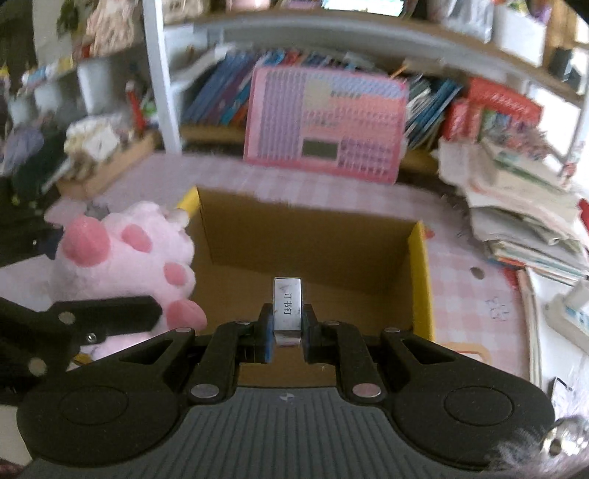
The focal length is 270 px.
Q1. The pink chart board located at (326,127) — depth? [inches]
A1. Depth: 19 inches.

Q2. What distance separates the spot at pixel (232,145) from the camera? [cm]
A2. 65 centimeters, roughly.

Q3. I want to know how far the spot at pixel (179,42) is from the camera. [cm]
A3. 50 centimeters.

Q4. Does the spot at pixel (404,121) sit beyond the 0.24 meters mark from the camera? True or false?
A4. true

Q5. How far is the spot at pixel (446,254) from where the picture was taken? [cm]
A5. Estimated at 37 centimeters.

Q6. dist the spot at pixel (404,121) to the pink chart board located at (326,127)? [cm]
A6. Just about 15 centimeters.

